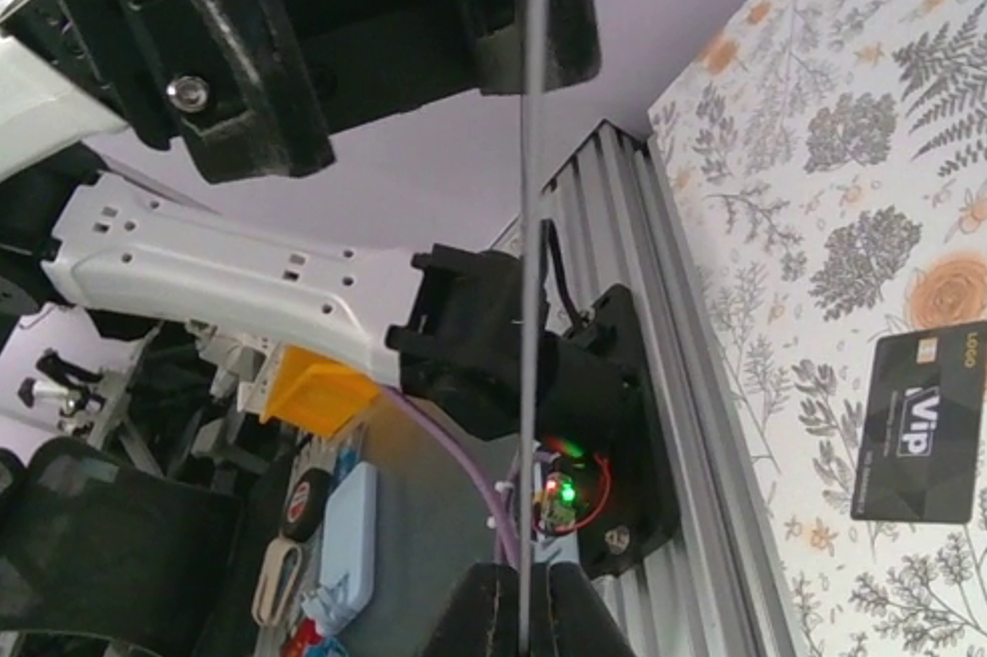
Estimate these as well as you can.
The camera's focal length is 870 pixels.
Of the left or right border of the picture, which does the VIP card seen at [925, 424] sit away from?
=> Left
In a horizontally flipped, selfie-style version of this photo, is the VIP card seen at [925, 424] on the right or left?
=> Left
